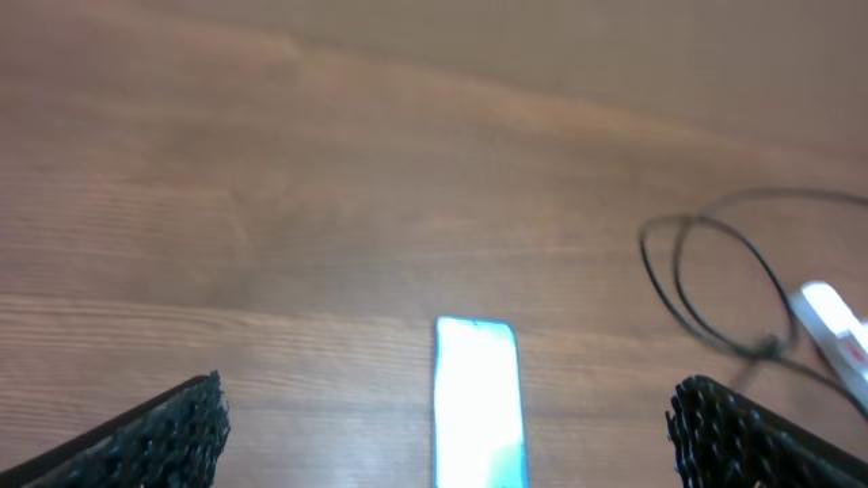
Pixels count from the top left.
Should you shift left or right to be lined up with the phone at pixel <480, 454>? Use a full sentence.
To line up with the phone at pixel <480, 454>, the gripper must shift right.
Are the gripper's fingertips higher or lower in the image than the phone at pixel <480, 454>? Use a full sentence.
In the image, the gripper's fingertips appear higher than the phone at pixel <480, 454>.
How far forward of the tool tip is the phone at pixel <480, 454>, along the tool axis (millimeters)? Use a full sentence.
The forward offset of the phone at pixel <480, 454> from the gripper's fingertips along the gripper's axis is 176 millimeters.
